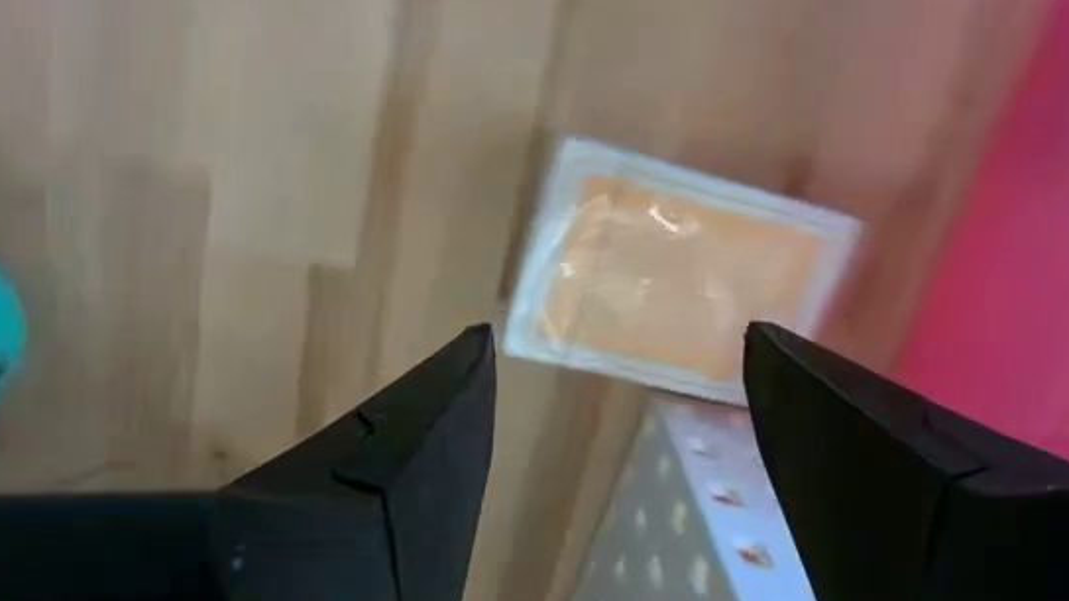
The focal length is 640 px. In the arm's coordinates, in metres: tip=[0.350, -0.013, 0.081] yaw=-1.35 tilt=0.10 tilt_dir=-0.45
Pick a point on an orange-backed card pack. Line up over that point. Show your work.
Orange-backed card pack: at (675, 254)
Where the gripper would land: (595, 249)
Error right in the picture: about 0.022 m
Error up in the picture: about -0.002 m
Picture right, in the arm's axes = (cos(yaw), sin(yaw)) = (cos(-1.35), sin(-1.35)) = (0.219, -0.976)
Picture up, in the arm's axes = (-sin(yaw), cos(yaw)) = (0.976, 0.219)
Move = error right * picture right + error up * picture up = 0.022 * (0.219, -0.976) + (-0.002) * (0.976, 0.219) = (0.003, -0.022) m
New position = tip + move = (0.350, -0.013) + (0.003, -0.022) = (0.353, -0.035) m
Length of the move = sqrt(0.003^2 + (-0.022)^2) = 0.022 m
Lined up before the move (within 0.02 m)? 0.022 >= 0.02, so no
